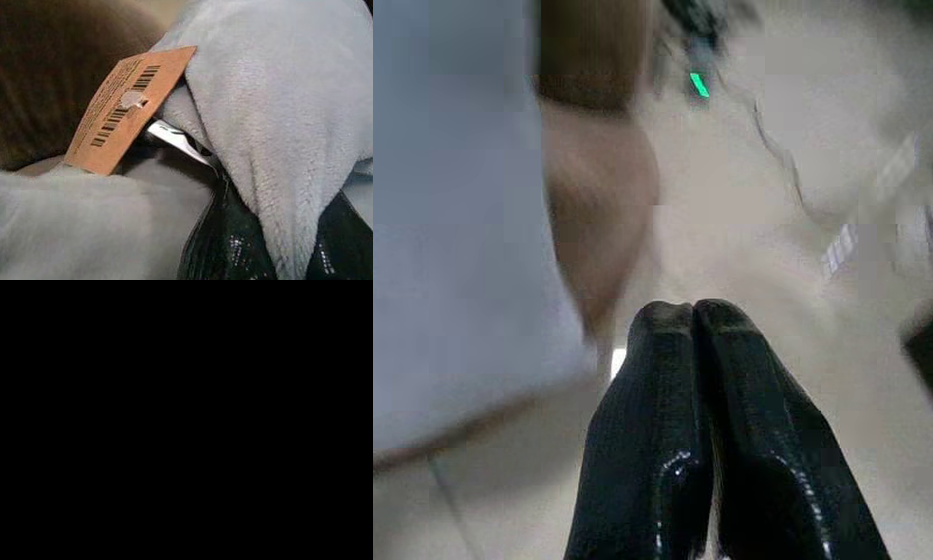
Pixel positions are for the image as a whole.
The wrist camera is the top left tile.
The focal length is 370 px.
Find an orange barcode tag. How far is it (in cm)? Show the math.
Position in the image: (128, 109)
Endpoints: (78, 167), (163, 51)
Span in pixels = √((163 - 78)² + (167 - 51)²) = 144 px
Physical span ≈ 4.8 cm
Distance from the camera = focal length · physical span / span in pixels = 370 · 4.8 / 144 = 12.3 cm
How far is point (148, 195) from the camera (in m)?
0.103
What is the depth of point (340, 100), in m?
0.091
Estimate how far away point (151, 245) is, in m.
0.090
